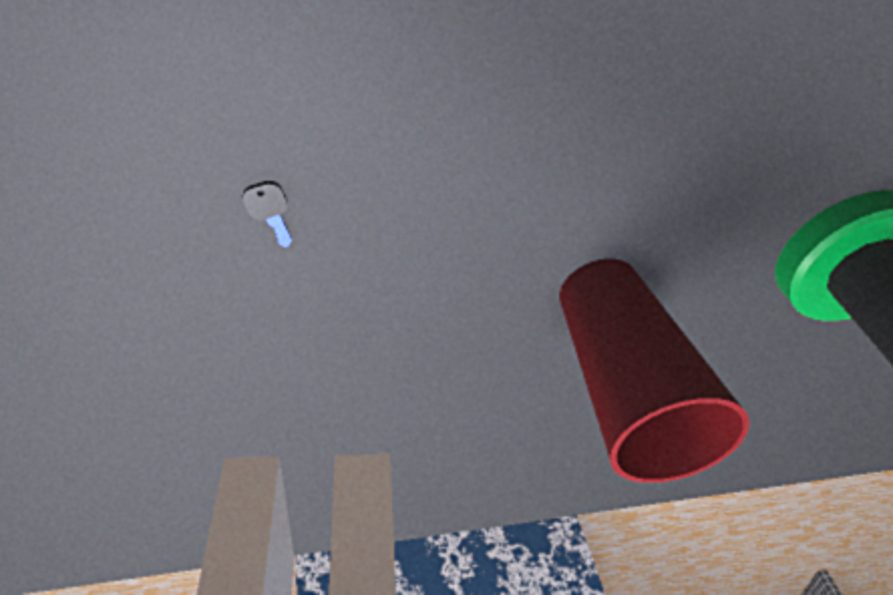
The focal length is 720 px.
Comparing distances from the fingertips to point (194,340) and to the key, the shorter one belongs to the key.
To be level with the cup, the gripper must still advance 19.7 centimetres.
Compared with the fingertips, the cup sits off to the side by 14.5 centimetres right.
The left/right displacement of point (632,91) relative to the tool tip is 14.0 centimetres right.
